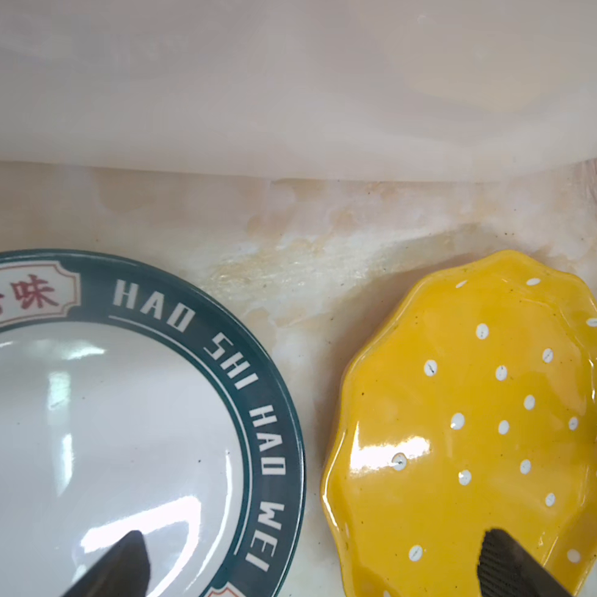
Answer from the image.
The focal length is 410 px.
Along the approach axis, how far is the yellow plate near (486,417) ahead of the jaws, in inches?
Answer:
4.6
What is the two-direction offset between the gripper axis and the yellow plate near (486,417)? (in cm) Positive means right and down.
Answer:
[9.4, 6.2]
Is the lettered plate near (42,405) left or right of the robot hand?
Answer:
left
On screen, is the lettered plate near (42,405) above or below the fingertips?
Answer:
above
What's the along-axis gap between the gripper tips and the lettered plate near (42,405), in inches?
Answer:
2.5
